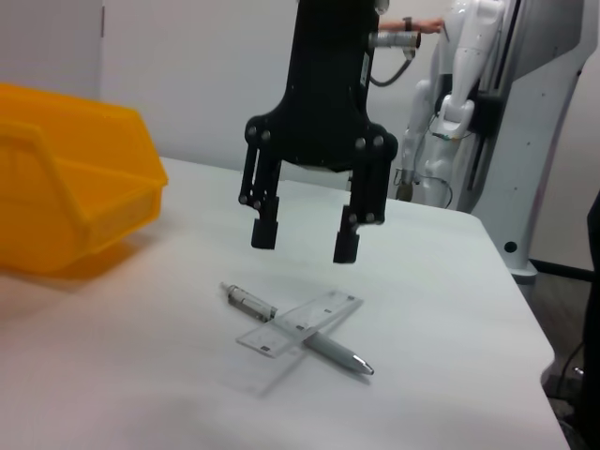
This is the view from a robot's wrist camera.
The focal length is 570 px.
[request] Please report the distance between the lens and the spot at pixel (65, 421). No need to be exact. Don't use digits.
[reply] Three hundred three millimetres.
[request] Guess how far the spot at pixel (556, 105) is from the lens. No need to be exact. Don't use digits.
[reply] One thousand nine hundred twenty-one millimetres.
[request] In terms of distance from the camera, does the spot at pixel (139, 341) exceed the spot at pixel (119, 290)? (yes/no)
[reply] No.
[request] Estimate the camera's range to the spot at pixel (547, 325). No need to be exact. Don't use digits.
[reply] Two thousand three hundred seventy-two millimetres.
